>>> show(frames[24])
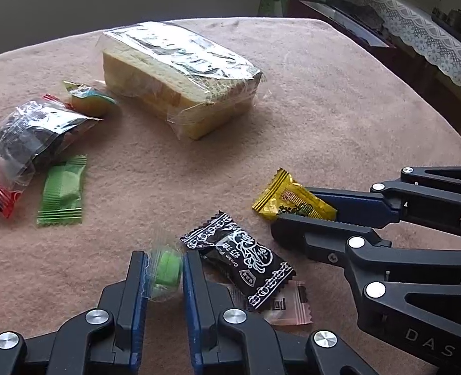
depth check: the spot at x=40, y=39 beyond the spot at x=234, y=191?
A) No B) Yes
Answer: B) Yes
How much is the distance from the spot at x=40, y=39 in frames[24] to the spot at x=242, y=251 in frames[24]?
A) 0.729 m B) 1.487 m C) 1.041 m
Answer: A) 0.729 m
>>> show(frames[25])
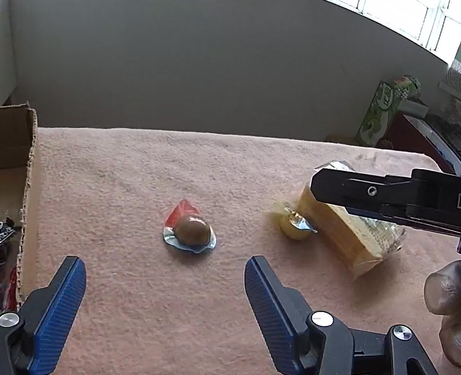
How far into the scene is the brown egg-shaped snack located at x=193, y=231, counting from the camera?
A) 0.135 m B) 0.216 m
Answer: B) 0.216 m
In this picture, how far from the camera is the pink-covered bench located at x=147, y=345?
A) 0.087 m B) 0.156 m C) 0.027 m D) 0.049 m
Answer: B) 0.156 m
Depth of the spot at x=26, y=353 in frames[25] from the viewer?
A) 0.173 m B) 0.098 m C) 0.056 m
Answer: C) 0.056 m
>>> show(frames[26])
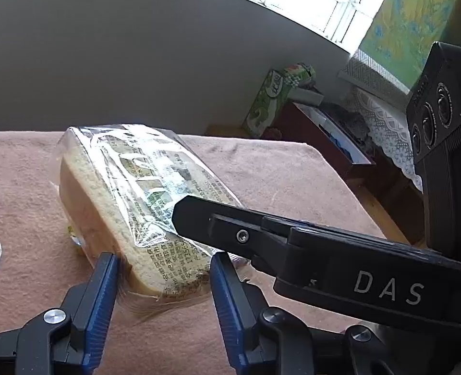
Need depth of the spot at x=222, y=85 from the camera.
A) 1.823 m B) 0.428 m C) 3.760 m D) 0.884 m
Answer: D) 0.884 m
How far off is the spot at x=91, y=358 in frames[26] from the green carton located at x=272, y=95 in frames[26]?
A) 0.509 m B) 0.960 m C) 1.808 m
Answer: B) 0.960 m
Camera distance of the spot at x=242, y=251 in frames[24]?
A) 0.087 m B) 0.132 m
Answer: B) 0.132 m
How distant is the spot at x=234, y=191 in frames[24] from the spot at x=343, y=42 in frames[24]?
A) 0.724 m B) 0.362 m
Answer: B) 0.362 m
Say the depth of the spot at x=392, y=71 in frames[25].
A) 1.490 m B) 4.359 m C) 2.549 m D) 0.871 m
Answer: D) 0.871 m
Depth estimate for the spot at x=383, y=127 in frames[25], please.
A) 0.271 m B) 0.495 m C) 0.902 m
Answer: C) 0.902 m
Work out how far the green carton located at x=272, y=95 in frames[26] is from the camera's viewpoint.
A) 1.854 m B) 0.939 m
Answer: B) 0.939 m
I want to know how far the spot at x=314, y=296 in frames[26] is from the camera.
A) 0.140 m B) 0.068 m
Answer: B) 0.068 m
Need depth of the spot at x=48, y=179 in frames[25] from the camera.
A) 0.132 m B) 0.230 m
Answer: B) 0.230 m
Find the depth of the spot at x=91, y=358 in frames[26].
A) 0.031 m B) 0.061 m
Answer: B) 0.061 m
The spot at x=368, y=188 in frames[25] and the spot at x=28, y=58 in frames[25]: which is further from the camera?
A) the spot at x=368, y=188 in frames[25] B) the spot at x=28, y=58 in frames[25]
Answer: B) the spot at x=28, y=58 in frames[25]
